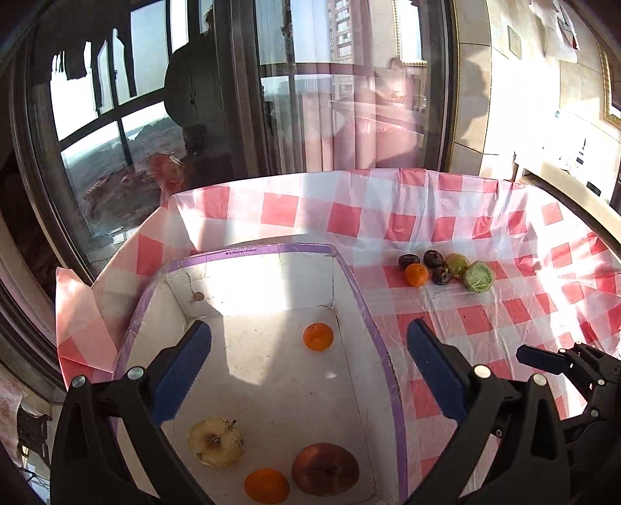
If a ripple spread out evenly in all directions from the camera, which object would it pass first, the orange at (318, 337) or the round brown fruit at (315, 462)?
the round brown fruit
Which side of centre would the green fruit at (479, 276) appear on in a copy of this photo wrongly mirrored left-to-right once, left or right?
left
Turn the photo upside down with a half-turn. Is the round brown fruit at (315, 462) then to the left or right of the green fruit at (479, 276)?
right
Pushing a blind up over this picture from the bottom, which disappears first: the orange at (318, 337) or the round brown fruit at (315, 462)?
the round brown fruit
